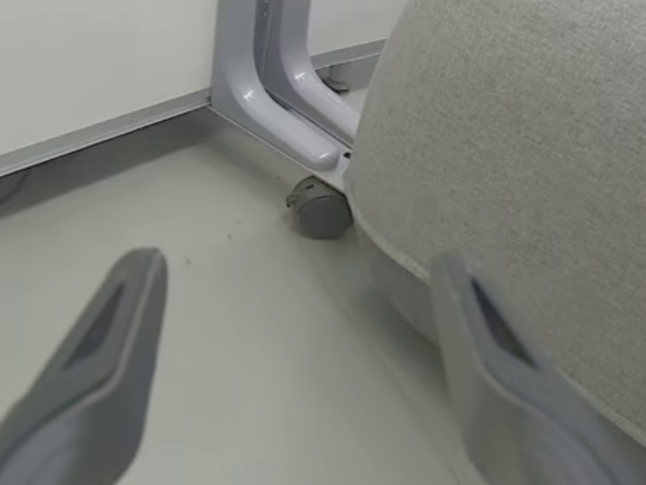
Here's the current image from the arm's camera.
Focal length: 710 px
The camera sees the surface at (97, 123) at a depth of 0.620 metres.
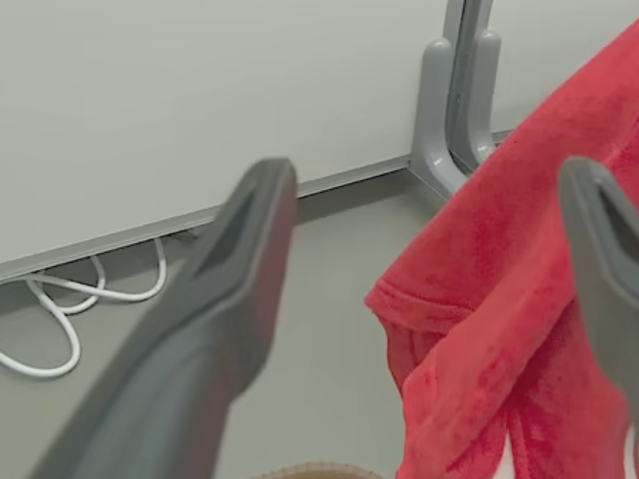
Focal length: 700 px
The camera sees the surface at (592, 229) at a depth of 0.080 metres.
